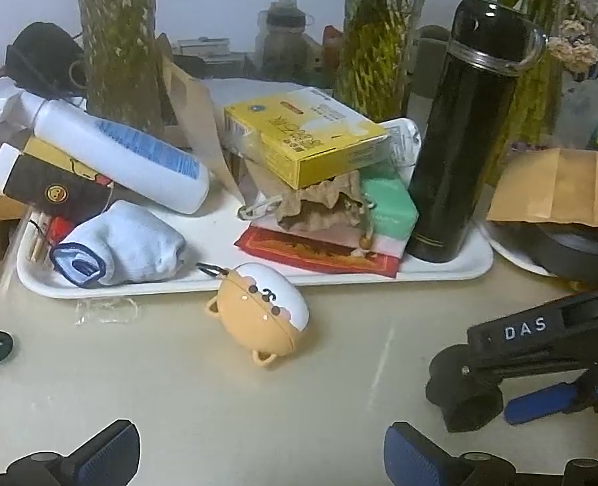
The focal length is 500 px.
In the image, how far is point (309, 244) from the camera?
43.1cm

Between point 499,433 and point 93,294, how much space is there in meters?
0.307

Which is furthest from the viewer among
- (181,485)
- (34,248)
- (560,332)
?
(34,248)

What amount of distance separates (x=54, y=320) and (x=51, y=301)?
0.023 m

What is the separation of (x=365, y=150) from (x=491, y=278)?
176 mm

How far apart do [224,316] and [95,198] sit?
17.5 cm

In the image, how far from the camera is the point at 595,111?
0.580 m

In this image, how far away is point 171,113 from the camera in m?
0.472

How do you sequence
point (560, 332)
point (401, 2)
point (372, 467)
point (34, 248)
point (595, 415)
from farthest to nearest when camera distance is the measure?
point (401, 2), point (34, 248), point (595, 415), point (372, 467), point (560, 332)

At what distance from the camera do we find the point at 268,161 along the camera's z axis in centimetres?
38.7

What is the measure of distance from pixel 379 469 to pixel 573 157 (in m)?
0.348

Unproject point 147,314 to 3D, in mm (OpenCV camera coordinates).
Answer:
(-113, 52, 354)

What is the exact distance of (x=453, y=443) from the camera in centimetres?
29.4

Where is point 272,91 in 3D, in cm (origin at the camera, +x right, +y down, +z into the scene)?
(-2.4, -14.9, 47.0)

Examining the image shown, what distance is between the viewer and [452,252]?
1.463 ft

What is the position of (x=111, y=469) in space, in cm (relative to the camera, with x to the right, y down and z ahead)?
(-4.7, 5.6, 10.9)

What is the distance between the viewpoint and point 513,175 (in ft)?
1.460

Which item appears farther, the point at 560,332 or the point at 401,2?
the point at 401,2

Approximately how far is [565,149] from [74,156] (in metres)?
0.455

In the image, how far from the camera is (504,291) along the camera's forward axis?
17.13 inches

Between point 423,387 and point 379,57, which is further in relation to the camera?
point 379,57

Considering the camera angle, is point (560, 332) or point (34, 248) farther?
point (34, 248)

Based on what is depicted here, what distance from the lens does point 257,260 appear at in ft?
1.353
